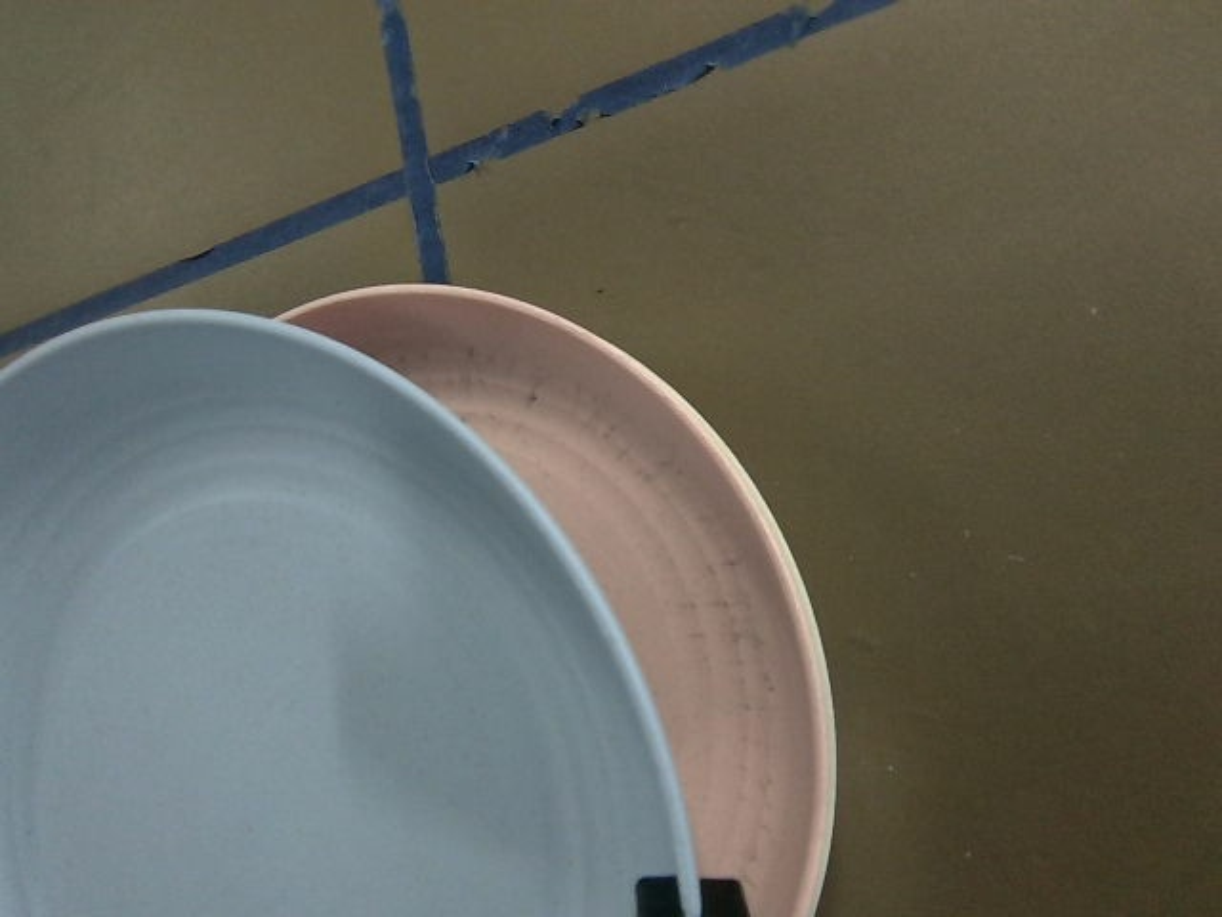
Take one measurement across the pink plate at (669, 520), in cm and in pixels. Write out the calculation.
Physical size ≈ 16.6 cm
Edge pixels: (431, 287), (831, 816)
Size in the image = √((831 - 431)² + (816 - 287)²) = 663 px
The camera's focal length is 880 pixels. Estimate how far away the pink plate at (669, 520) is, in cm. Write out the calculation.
Distance from the camera = focal length · physical size / size in the image = 880 · 16.6 / 663 = 22.0 cm
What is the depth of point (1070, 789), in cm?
20.7
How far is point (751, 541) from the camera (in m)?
0.217
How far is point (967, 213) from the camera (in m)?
0.224
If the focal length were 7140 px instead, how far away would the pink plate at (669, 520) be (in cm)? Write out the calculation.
Distance from the camera = focal length · physical size / size in the image = 7140 · 16.6 / 663 = 178.8 cm
